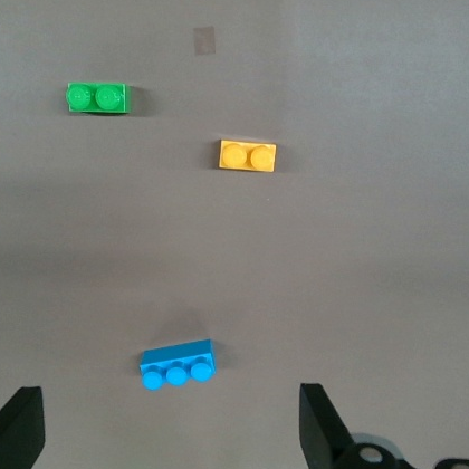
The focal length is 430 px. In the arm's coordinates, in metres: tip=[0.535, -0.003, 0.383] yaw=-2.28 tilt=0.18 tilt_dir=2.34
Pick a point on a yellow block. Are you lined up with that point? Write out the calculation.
Yellow block: pixel (248, 156)
Where the gripper would land: (197, 197)
Error right in the picture: about 0.059 m
Error up in the picture: about 0.052 m
Picture right, in the arm's axes = (cos(yaw), sin(yaw)) = (cos(-2.28), sin(-2.28)) = (-0.651, -0.759)
Picture up, in the arm's axes = (-sin(yaw), cos(yaw)) = (0.759, -0.651)
Move = error right * picture right + error up * picture up = 0.059 * (-0.651, -0.759) + 0.052 * (0.759, -0.651) = (0.001, -0.079) m
Goal = tip + move = (0.535, -0.003) + (0.001, -0.079) = (0.536, -0.082) m
Length of the move = sqrt(0.001^2 + (-0.079)^2) = 0.079 m
Lined up (within 0.02 m)? 0.079 >= 0.02, so no
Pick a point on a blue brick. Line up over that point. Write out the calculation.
Blue brick: pixel (178, 366)
Where the gripper would land: (197, 197)
Error right in the picture: about -0.028 m
Error up in the picture: about -0.210 m
Picture right, in the arm's axes = (cos(yaw), sin(yaw)) = (cos(-2.28), sin(-2.28)) = (-0.651, -0.759)
Picture up, in the arm's axes = (-sin(yaw), cos(yaw)) = (0.759, -0.651)
Move = error right * picture right + error up * picture up = -0.028 * (-0.651, -0.759) + (-0.210) * (0.759, -0.651) = (-0.141, 0.158) m
Goal = tip + move = (0.535, -0.003) + (-0.141, 0.158) = (0.394, 0.155) m
Length of the move = sqrt((-0.141)^2 + 0.158^2) = 0.212 m
Lined up before moving (within 0.02 m)? 0.212 >= 0.02, so no
